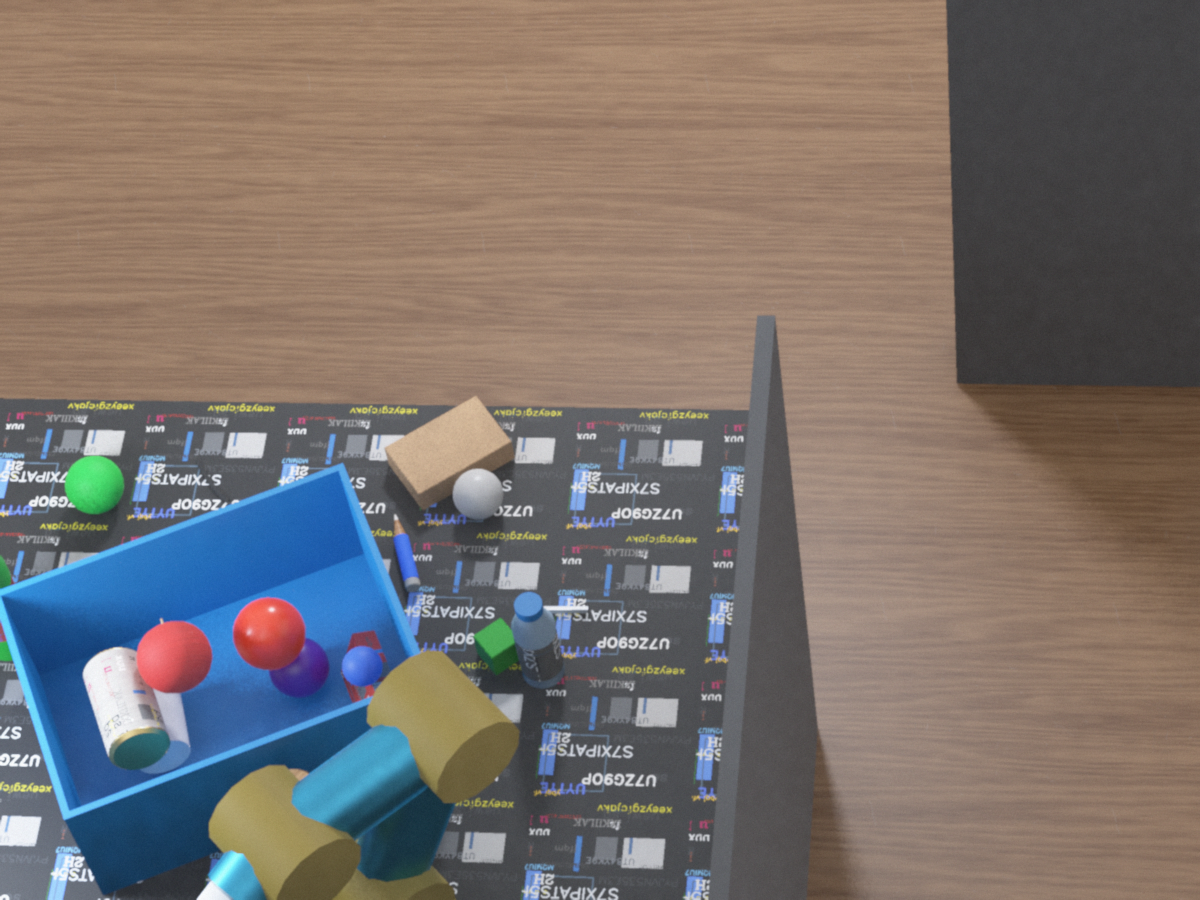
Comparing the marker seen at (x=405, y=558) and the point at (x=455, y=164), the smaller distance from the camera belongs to the marker seen at (x=405, y=558).
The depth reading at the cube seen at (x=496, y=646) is 349 centimetres.
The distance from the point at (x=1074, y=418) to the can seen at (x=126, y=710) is 168 centimetres.
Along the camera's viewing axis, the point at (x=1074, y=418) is 453 centimetres out.
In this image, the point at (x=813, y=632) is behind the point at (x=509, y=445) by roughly 72 centimetres.
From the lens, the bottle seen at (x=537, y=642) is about 342 centimetres away.
